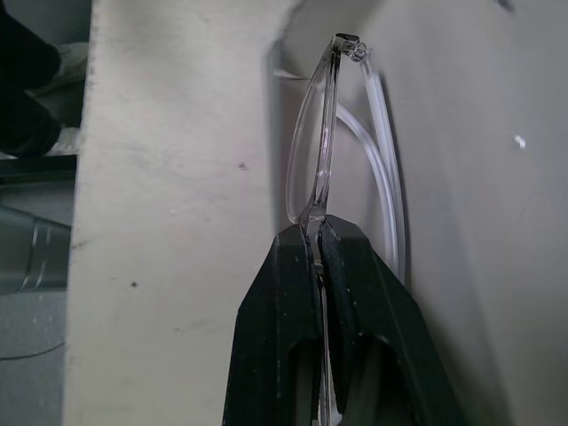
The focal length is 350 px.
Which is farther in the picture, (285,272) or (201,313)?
(201,313)

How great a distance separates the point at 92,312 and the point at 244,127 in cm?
9.0

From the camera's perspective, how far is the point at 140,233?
135 mm

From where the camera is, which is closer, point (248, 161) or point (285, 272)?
point (285, 272)

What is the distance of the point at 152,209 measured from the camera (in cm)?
13.8

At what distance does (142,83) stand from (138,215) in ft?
0.208

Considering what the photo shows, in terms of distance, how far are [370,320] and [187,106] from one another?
0.124 meters

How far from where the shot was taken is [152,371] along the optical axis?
0.118 metres

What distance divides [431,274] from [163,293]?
90mm

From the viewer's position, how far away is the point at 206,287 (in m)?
0.125

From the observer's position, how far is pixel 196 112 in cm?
15.0

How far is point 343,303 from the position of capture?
66 millimetres

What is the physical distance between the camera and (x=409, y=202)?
4.05 inches

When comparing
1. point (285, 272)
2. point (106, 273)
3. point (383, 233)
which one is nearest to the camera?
point (285, 272)

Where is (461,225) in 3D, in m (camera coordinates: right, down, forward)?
(0.051, 0.004, 0.098)

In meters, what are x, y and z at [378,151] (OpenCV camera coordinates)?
(0.031, -0.020, 0.111)

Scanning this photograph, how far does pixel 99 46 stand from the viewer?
0.167 meters

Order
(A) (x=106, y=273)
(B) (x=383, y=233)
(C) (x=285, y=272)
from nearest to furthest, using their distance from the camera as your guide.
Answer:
(C) (x=285, y=272) < (B) (x=383, y=233) < (A) (x=106, y=273)

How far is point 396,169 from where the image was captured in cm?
10.7

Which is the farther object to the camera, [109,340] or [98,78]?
[98,78]

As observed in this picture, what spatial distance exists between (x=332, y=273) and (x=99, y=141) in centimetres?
12.5

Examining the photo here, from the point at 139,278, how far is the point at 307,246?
0.079m

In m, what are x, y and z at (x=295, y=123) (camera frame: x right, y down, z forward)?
(0.006, -0.033, 0.128)
